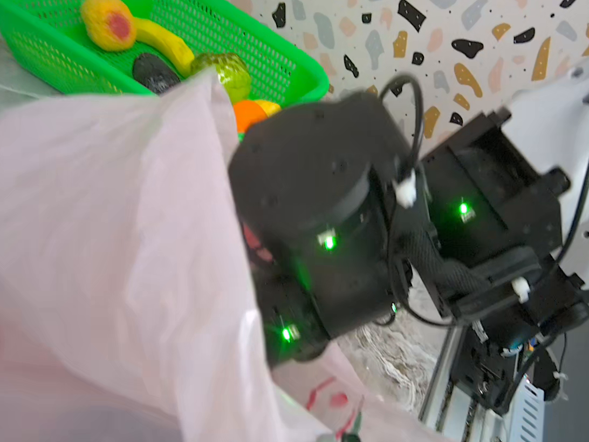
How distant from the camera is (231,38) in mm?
582

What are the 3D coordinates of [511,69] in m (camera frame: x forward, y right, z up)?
(0.567, 0.354, 0.229)

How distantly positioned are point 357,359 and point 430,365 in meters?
0.09

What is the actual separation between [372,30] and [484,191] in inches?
22.59

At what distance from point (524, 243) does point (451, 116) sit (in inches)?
21.50

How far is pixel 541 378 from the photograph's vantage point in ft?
1.32

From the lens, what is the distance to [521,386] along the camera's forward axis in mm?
388

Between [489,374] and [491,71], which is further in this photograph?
[491,71]

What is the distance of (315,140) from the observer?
0.14 m

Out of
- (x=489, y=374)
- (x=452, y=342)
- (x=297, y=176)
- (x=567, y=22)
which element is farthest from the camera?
(x=567, y=22)

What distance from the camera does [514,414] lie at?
14.24 inches

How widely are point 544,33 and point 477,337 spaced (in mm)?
445

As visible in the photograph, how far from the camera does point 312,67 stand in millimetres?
540

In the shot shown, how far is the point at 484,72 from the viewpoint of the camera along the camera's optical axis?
1.938 ft

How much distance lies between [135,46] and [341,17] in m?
0.35

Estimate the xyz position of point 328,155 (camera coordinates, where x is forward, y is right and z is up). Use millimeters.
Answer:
(136, 13, 22)

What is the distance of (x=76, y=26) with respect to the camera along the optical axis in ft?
1.87

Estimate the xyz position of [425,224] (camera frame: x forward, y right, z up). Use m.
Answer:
(0.154, 0.058, -0.002)

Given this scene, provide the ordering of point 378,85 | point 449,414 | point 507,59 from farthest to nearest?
point 378,85 > point 507,59 > point 449,414

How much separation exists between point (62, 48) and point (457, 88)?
0.56m

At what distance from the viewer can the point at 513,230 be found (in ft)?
0.53

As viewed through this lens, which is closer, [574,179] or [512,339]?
[574,179]
